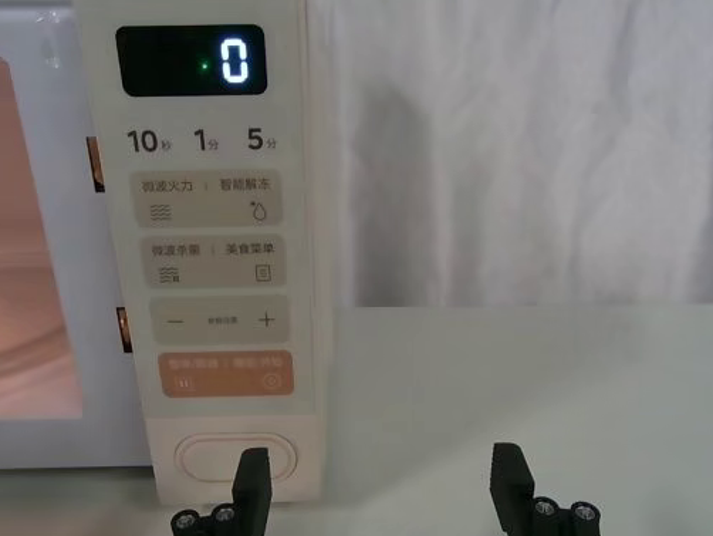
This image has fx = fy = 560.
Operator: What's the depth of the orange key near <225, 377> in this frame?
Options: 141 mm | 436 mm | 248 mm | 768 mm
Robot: 248 mm
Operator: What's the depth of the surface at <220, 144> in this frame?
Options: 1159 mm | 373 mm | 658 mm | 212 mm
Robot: 212 mm
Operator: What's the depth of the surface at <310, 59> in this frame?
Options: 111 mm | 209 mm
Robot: 209 mm
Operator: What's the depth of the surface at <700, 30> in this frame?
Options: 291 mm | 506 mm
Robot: 506 mm
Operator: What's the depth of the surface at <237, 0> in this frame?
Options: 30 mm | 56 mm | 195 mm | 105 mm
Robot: 195 mm
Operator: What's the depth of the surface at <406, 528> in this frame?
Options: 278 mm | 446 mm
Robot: 278 mm
